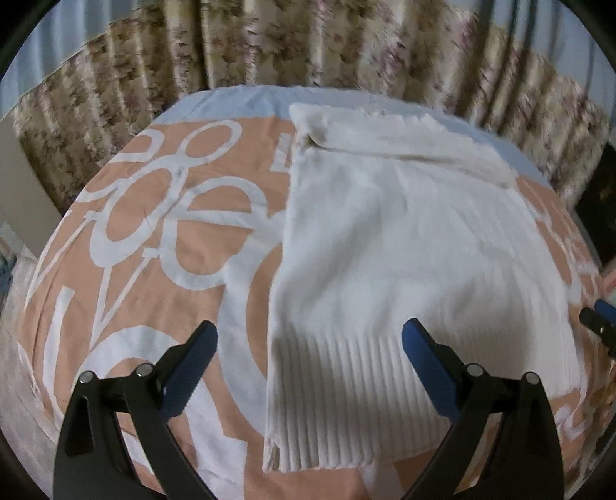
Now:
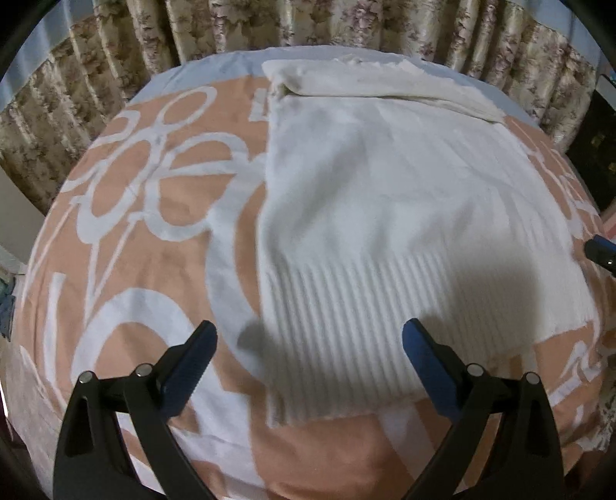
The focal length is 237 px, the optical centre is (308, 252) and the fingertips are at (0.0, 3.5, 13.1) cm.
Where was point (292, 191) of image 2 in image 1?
[306, 259]
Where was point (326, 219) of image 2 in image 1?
[336, 292]
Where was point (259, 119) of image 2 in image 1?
[281, 170]
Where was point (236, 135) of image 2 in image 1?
[257, 184]
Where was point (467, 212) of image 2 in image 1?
[468, 293]
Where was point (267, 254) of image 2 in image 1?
[277, 320]
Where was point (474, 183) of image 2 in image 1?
[479, 260]
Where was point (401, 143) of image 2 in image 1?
[415, 213]
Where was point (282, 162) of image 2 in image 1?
[300, 225]
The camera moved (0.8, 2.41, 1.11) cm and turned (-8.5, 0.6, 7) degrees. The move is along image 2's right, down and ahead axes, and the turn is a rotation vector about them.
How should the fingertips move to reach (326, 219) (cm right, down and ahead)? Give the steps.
Same point in image 1: (336, 292)
Lens distortion: small
With the camera's turn undone = (336, 292) rotated by (8.5, -0.6, -7) degrees = (336, 253)
Parallax in y = 253 - 219 = 34 px
Pixels from centre = 253 - 252 = 1 px
Depth = (focal length * move down - pixels from centre * move ahead) / parallax = (237 * 2.41 - 1 * 1.11) / 34 = (571.17 - 1.11) / 34 = 570.06 / 34 = 16.8 cm
Right of the camera = (x - centre x) * depth / focal length = (326 - 308) * 16.8 / 237 = 1.3 cm
Down from the camera = (y - centre y) * depth / focal length = (219 - 252) * 16.8 / 237 = -2.3 cm
Offset = (right, down, depth) - fingertips = (1.3, -2.3, 16.8) - (0.0, 3.5, 13.1) = (1.3, -5.8, 3.7) cm
Between the fingers? no
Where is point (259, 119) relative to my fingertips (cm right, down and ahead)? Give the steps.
Same point in image 1: (281, 170)
Lens distortion: too large to triangulate
Depth ~ 24.0 cm
Right of the camera ~ -5.7 cm
Down from the camera ~ -15.5 cm
Offset = (right, down, depth) - fingertips = (-5.7, -15.5, 24.0) - (0.0, 3.5, 13.1) = (-5.7, -19.0, 10.9) cm
Between the fingers? no
